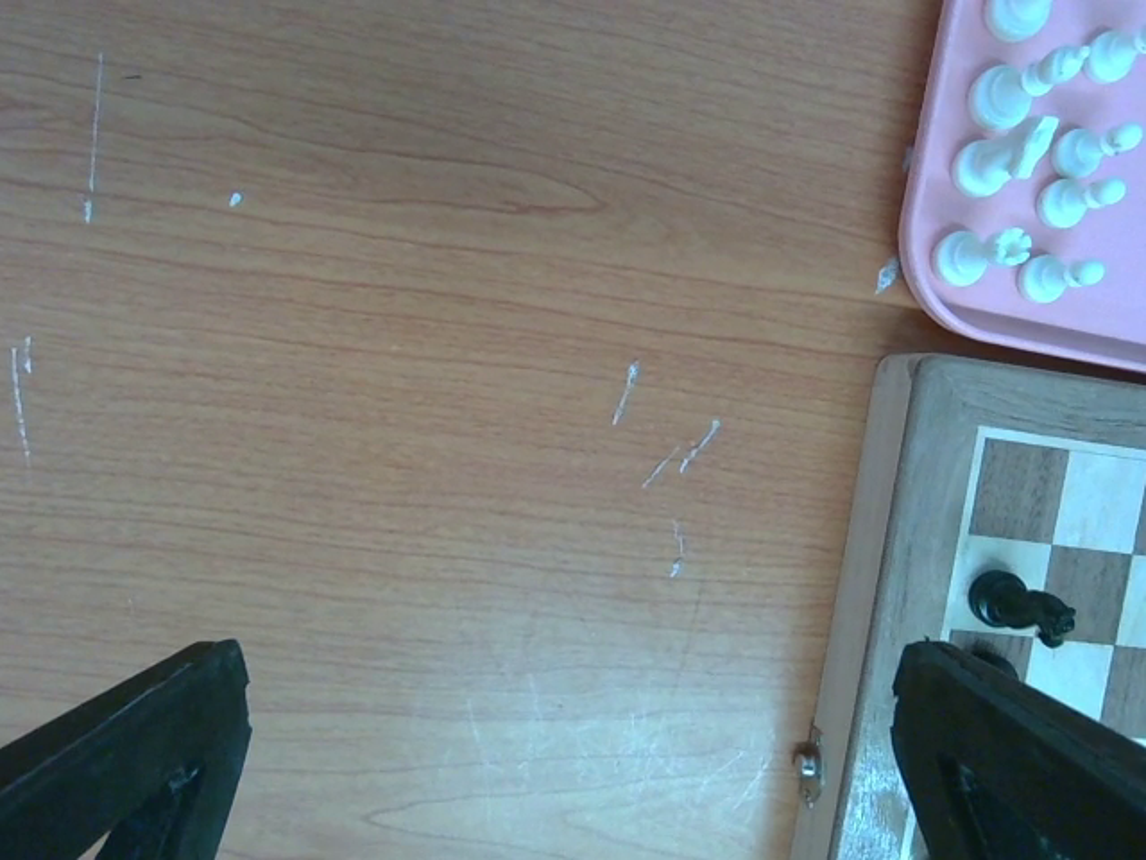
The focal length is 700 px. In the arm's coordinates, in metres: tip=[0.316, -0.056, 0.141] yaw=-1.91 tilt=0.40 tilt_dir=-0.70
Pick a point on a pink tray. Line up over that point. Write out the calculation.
Pink tray: pixel (930, 296)
Where the gripper would land: (511, 519)
Offset right in the image ≈ 0.131 m
Offset up in the image ≈ 0.071 m
Image right, in the arm's axes = (cos(yaw), sin(yaw)) = (cos(-1.91), sin(-1.91)) = (-0.333, -0.943)
Image up, in the arm's axes = (-sin(yaw), cos(yaw)) = (0.943, -0.333)
Move = offset right × image right + offset up × image up = 0.131 × (-0.333, -0.943) + 0.071 × (0.943, -0.333) = (0.023, -0.147) m
New position = tip + move = (0.316, -0.056) + (0.023, -0.147) = (0.339, -0.203) m
Length of the move = √(0.023² + (-0.147)²) = 0.149 m
Lined up to begin with (within 0.02 m)? 0.149 ≥ 0.02, so no
